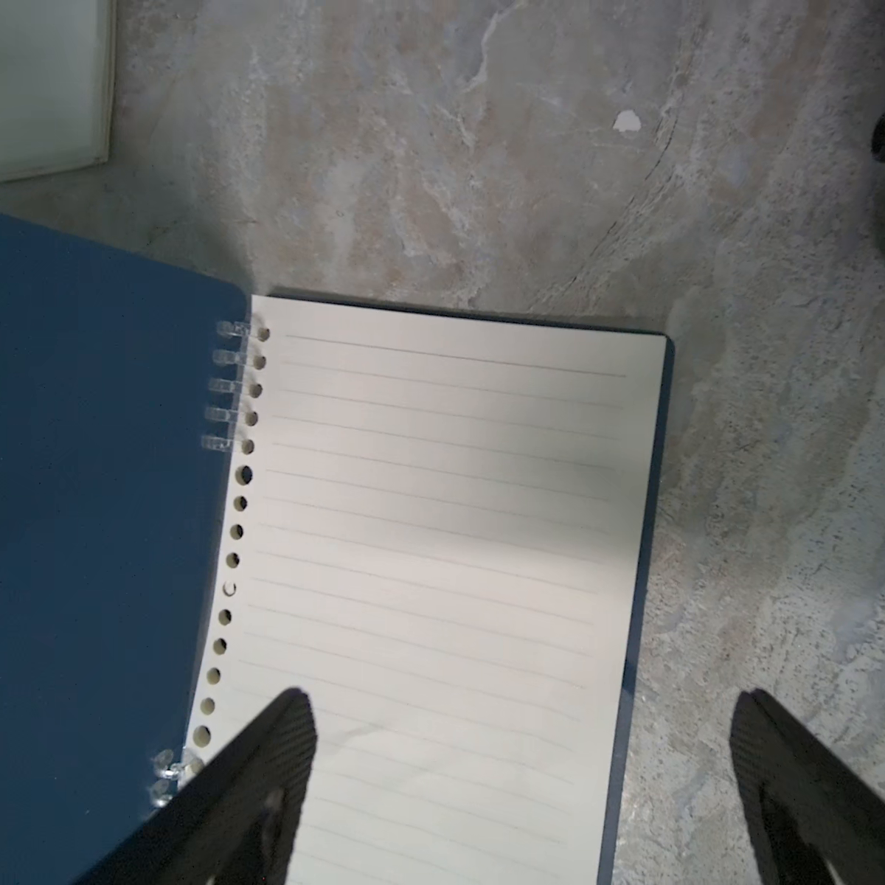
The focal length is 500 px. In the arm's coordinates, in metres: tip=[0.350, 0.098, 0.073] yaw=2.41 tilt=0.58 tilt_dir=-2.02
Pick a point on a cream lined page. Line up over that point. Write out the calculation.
Cream lined page: pixel (441, 521)
Spot straight below the gripper: (553, 619)
Offset right in the image ≈ -0.039 m
Offset up in the image ≈ 0.030 m
Image right, in the arm's axes = (cos(yaw), sin(yaw)) = (cos(2.41), sin(2.41)) = (-0.744, 0.668)
Image up, in the arm's axes = (-sin(yaw), cos(yaw)) = (-0.668, -0.744)
Move = offset right × image right + offset up × image up = -0.039 × (-0.744, 0.668) + 0.030 × (-0.668, -0.744) = (0.009, -0.048) m
Target = tip + move = (0.350, 0.098) + (0.009, -0.048) = (0.359, 0.050) m
Length of the move = √(0.009² + (-0.048)²) = 0.049 m
Lined up to begin with (within 0.02 m)? 0.049 ≥ 0.02, so no
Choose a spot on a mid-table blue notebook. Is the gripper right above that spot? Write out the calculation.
Mid-table blue notebook: pixel (72, 588)
Spot straight below the gripper: (553, 619)
Offset right in the image ≈ -0.127 m
Offset up in the image ≈ 0.014 m
Image right, in the arm's axes = (cos(yaw), sin(yaw)) = (cos(2.41), sin(2.41)) = (-0.744, 0.668)
Image up, in the arm's axes = (-sin(yaw), cos(yaw)) = (-0.668, -0.744)
Move = offset right × image right + offset up × image up = -0.127 × (-0.744, 0.668) + 0.014 × (-0.668, -0.744) = (0.085, -0.095) m
Target = tip + move = (0.350, 0.098) + (0.085, -0.095) = (0.435, 0.003) m
Length of the move = √(0.085² + (-0.095)²) = 0.127 m
Lined up (within 0.02 m)? 0.127 ≥ 0.02, so no
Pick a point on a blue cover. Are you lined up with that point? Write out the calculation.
Blue cover: pixel (13, 484)
Spot straight below the gripper: (553, 619)
Offset right in the image ≈ -0.121 m
Offset up in the image ≈ 0.041 m
Image right, in the arm's axes = (cos(yaw), sin(yaw)) = (cos(2.41), sin(2.41)) = (-0.744, 0.668)
Image up, in the arm's axes = (-sin(yaw), cos(yaw)) = (-0.668, -0.744)
Move = offset right × image right + offset up × image up = -0.121 × (-0.744, 0.668) + 0.041 × (-0.668, -0.744) = (0.063, -0.111) m
Target = tip + move = (0.350, 0.098) + (0.063, -0.111) = (0.413, -0.013) m
Length of the move = √(0.063² + (-0.111)²) = 0.128 m
Lined up (within 0.02 m)? 0.128 ≥ 0.02, so no
